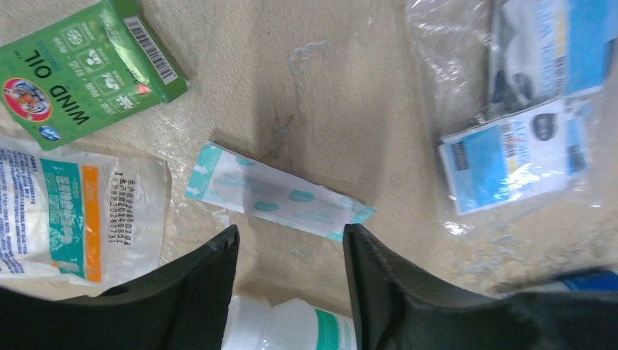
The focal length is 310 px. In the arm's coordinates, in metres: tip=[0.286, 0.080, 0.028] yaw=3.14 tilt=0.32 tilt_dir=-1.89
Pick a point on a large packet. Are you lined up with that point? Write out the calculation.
Large packet: pixel (89, 71)
Spot straight below the gripper: (295, 211)
Gap right in the picture ≈ -0.066 m
Gap up in the picture ≈ 0.076 m
Picture right, in the arm's axes = (cos(yaw), sin(yaw)) = (cos(3.14), sin(3.14)) = (-1.000, 0.002)
Picture up, in the arm's axes = (-sin(yaw), cos(yaw)) = (-0.002, -1.000)
Move = gap right * picture right + gap up * picture up = -0.066 * (-1.000, 0.002) + 0.076 * (-0.002, -1.000) = (0.066, -0.076) m
New position = tip + move = (0.286, 0.080) + (0.066, -0.076) = (0.352, 0.004) m
Distance to move = sqrt(0.066^2 + (-0.076)^2) = 0.101 m
Lined up (within 0.02 m)? 0.101 >= 0.02, so no
